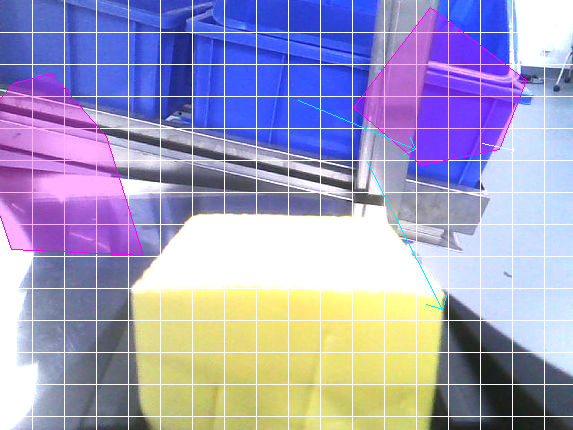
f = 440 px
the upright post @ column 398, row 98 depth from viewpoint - 0.547m
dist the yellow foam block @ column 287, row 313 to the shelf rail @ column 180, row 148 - 0.619m
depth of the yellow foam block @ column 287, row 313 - 0.075m
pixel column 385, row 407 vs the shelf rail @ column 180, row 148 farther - the shelf rail @ column 180, row 148
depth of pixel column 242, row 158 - 0.666m
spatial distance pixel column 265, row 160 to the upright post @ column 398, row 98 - 0.212m
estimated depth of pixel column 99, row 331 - 0.376m
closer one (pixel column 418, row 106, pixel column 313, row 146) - pixel column 418, row 106
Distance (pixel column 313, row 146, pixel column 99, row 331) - 0.402m
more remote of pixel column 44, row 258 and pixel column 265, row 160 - pixel column 265, row 160
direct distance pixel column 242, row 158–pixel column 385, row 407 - 0.599m
